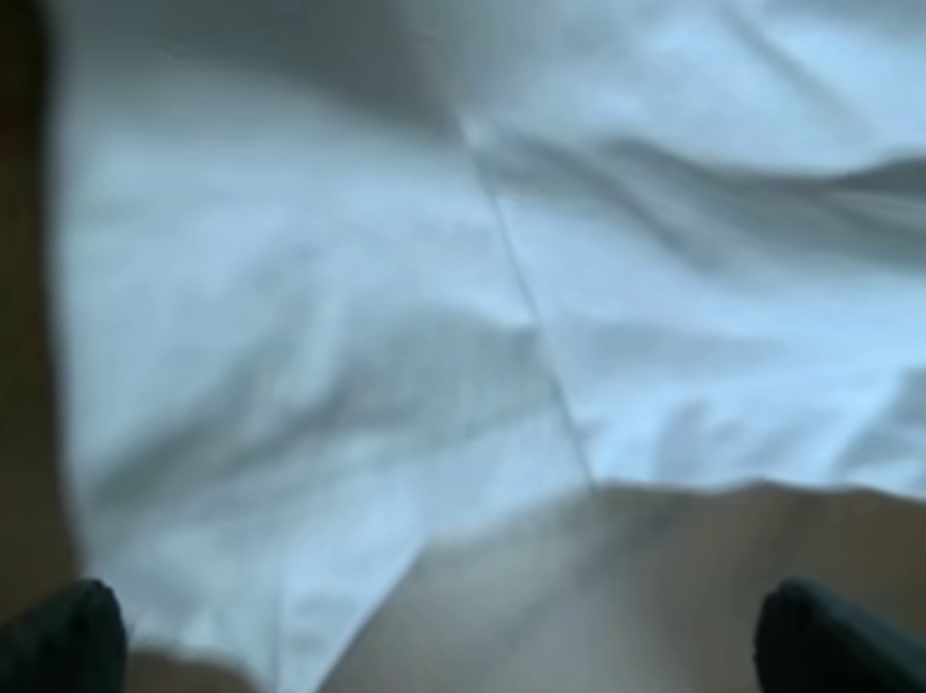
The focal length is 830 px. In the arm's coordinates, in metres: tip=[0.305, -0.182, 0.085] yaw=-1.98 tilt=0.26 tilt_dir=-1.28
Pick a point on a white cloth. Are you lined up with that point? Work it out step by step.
White cloth: pixel (702, 177)
Spot straight below the gripper: (356, 362)
Error right in the picture ≈ 0.077 m
Error up in the picture ≈ 0.040 m
Picture right, in the arm's axes = (cos(yaw), sin(yaw)) = (cos(-1.98), sin(-1.98)) = (-0.398, -0.917)
Picture up, in the arm's axes = (-sin(yaw), cos(yaw)) = (0.917, -0.398)
Move = error right × picture right + error up × picture up = 0.077 × (-0.398, -0.917) + 0.040 × (0.917, -0.398) = (0.006, -0.087) m
Goal = tip + move = (0.305, -0.182) + (0.006, -0.087) = (0.311, -0.269) m
Distance to move = √(0.006² + (-0.087)²) = 0.087 m
Lined up (within 0.02 m)? 0.087 ≥ 0.02, so no
